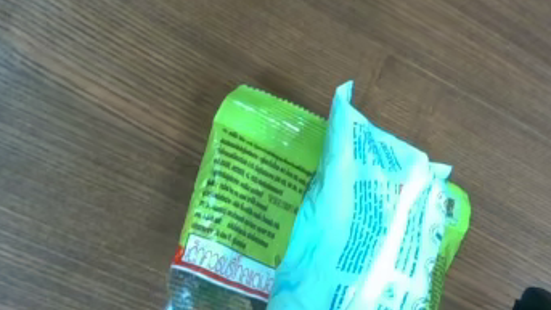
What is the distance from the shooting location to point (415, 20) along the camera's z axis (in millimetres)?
288

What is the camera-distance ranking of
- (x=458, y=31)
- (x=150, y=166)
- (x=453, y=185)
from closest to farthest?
(x=150, y=166) < (x=453, y=185) < (x=458, y=31)

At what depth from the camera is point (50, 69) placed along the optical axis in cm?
22.3

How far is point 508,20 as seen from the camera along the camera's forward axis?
310 millimetres

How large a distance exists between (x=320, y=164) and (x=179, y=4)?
0.337 ft

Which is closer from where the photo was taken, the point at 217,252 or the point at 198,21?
the point at 217,252

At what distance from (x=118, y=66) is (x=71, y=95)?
2.4 cm

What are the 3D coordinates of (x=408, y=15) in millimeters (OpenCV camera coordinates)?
(73, -77, 288)

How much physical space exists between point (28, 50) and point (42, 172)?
0.05m

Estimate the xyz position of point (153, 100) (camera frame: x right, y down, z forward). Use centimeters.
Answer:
(-5.6, -2.5, 23.6)

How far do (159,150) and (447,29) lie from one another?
0.17 m

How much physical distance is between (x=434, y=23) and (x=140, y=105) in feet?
0.56

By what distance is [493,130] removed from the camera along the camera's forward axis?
0.968ft

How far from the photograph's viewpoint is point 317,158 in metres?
0.24

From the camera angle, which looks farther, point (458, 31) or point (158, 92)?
point (458, 31)

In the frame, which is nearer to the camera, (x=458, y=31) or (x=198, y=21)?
(x=198, y=21)

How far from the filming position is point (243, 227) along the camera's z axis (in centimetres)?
22.1

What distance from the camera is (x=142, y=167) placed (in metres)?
0.23

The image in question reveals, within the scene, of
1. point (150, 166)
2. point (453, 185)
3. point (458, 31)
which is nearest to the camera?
point (150, 166)

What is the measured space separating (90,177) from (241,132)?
6.8cm

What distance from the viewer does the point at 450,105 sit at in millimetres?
288

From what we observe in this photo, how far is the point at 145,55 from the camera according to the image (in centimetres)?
23.7

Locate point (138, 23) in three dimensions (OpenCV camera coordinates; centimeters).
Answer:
(-6.4, -6.1, 23.8)
